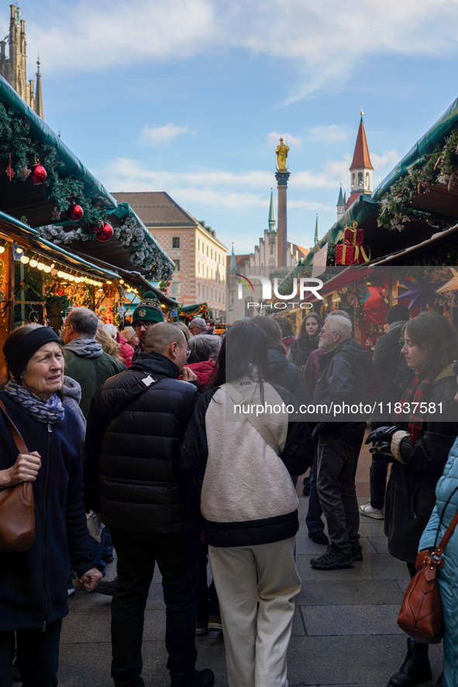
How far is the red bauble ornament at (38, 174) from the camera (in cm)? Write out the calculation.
Endpoints: (38, 163), (38, 184)
Physical span ~ 20.2 cm
Span in pixels = 184 - 163 = 21 px
Focal length ~ 540 px
Distance from the camera = focal length * physical span / span in pixels = 540 * 20.2 / 21 = 519.4 cm
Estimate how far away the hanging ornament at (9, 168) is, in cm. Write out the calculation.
Endpoints: (9, 152), (10, 181)
Physical span ~ 26.2 cm
Span in pixels = sqrt((10 - 9)**2 + (181 - 152)**2) = 29 px
Distance from the camera = focal length * physical span / span in pixels = 540 * 26.2 / 29 = 487.9 cm
